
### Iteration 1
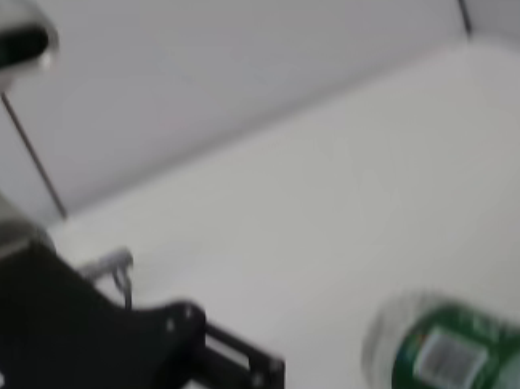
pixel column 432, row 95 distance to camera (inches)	31.7
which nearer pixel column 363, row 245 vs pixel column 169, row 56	pixel column 363, row 245
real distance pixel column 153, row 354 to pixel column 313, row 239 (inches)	12.0
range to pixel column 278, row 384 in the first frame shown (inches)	14.6

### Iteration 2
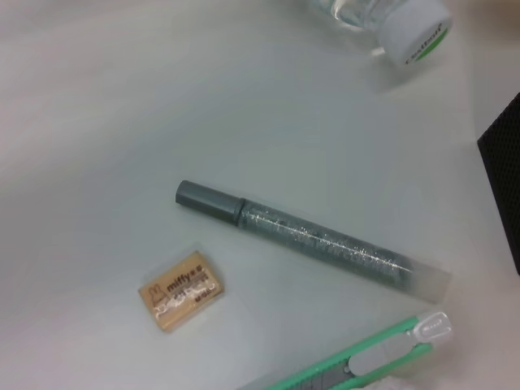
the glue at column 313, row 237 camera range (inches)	8.9
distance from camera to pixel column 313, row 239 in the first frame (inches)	25.5

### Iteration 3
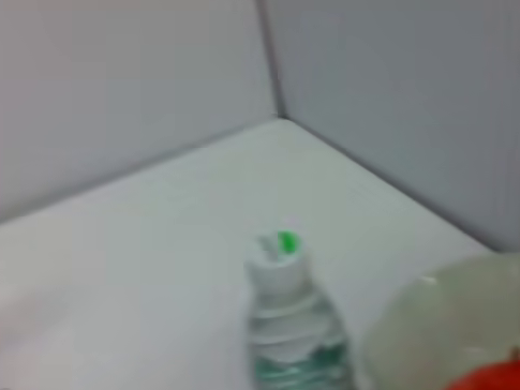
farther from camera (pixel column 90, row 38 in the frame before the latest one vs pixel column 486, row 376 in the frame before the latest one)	pixel column 90, row 38 in the frame before the latest one
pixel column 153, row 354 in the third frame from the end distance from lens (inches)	14.0

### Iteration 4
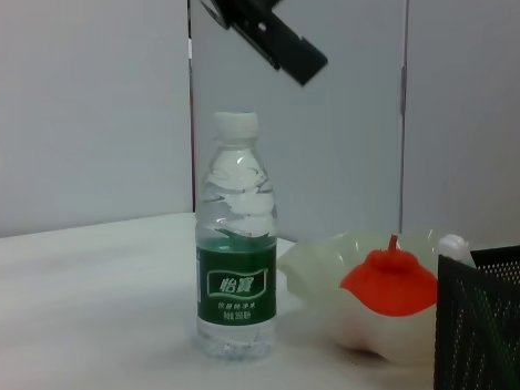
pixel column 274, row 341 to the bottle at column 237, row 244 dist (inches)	3.9

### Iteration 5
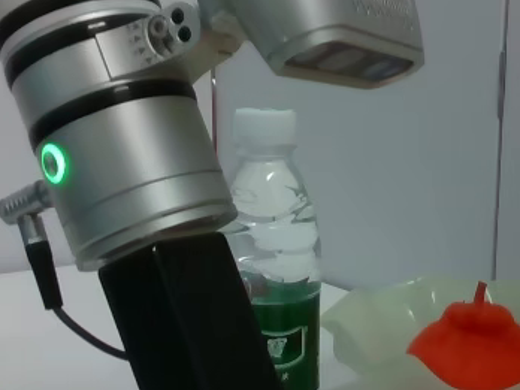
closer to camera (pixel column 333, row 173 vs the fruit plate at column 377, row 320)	fruit plate at column 377, row 320

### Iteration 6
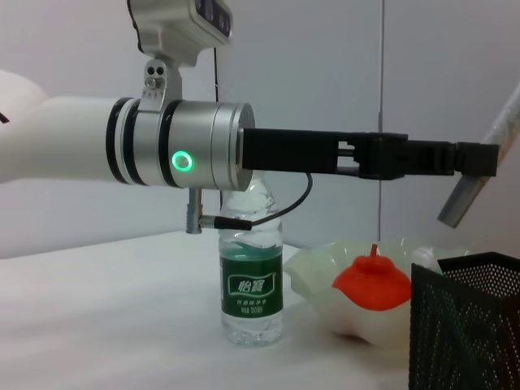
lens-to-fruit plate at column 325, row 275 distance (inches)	22.0
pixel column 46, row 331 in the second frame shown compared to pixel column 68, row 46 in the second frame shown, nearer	pixel column 46, row 331 in the second frame shown
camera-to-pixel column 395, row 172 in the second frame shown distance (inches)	9.7
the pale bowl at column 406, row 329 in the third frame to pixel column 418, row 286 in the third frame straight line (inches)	1.3
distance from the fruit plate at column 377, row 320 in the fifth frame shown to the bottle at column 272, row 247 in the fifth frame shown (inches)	5.6
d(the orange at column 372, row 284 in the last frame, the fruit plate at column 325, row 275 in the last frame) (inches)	4.1
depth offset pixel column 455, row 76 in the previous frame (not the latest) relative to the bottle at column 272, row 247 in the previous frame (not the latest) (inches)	8.9
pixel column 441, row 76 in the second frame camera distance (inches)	10.5
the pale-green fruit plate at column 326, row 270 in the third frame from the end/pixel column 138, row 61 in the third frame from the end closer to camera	pale-green fruit plate at column 326, row 270 in the third frame from the end
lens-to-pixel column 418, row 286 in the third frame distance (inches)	18.1
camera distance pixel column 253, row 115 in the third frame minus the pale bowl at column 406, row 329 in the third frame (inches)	16.0
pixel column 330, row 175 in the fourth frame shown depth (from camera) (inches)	30.3
